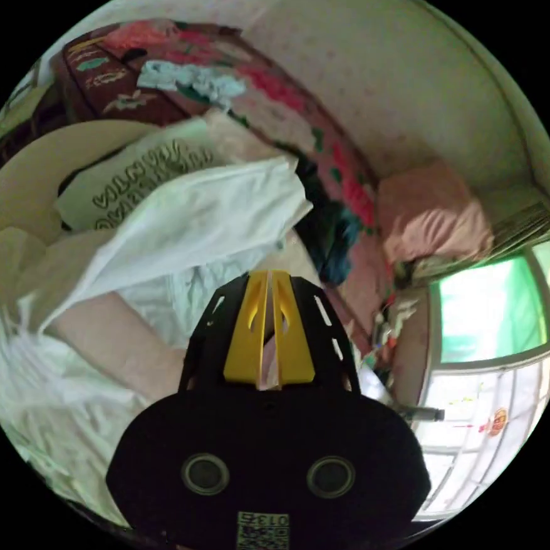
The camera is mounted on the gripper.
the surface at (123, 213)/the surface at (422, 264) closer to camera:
surface at (123, 213)
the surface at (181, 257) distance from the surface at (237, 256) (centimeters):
9.8
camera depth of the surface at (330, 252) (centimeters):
54.1
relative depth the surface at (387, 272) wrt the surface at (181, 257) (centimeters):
97.4
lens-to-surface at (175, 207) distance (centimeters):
22.1
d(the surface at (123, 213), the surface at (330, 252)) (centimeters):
53.1
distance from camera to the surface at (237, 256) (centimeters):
29.7
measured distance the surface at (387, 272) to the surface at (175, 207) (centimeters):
140.2
